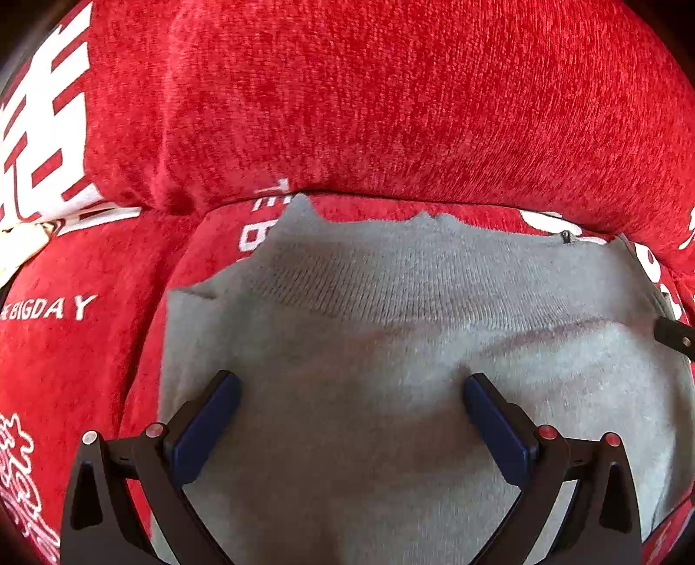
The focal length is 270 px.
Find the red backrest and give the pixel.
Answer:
(391, 96)

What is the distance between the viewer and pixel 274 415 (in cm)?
10.4

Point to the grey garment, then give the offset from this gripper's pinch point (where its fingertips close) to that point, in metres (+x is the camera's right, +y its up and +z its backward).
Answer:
(391, 330), offset (0.020, 0.019, 0.007)

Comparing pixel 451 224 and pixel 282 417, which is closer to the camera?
pixel 282 417

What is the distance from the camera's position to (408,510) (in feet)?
0.27

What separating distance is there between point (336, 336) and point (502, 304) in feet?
0.30

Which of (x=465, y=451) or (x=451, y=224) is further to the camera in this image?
(x=451, y=224)

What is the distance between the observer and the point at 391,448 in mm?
97

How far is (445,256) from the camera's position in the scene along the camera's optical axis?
148mm

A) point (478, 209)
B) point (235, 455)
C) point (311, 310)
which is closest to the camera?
point (235, 455)

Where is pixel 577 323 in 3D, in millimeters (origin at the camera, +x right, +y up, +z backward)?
(143, -16, -120)

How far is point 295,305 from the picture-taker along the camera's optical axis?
13.1 centimetres

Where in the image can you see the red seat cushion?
(74,361)

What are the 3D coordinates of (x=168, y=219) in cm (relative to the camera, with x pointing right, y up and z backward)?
(-16.8, 7.2, -19.9)

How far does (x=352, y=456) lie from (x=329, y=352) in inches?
1.88

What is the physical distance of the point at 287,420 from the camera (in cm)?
10.3

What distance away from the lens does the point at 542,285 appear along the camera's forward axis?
137 millimetres

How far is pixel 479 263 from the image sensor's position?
14.5 centimetres

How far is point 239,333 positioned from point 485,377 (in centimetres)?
11.5

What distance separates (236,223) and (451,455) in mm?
194
